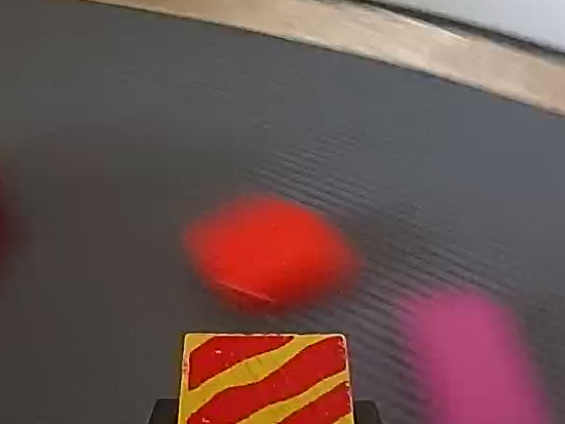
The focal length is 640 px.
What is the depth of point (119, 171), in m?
0.298
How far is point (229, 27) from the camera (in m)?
0.399
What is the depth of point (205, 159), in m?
0.297
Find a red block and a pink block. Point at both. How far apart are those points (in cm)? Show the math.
Red block: at (268, 251), depth: about 22.7 cm
Pink block: at (479, 375), depth: about 18.1 cm
Offset in the image plane: about 7.3 cm
Depth offset = 22.7 - 18.1 = 4.6 cm
Straight-line distance = sqrt(offset in the image plane^2 + depth offset^2) = sqrt(7.3^2 + 4.6^2) = 8.6 cm
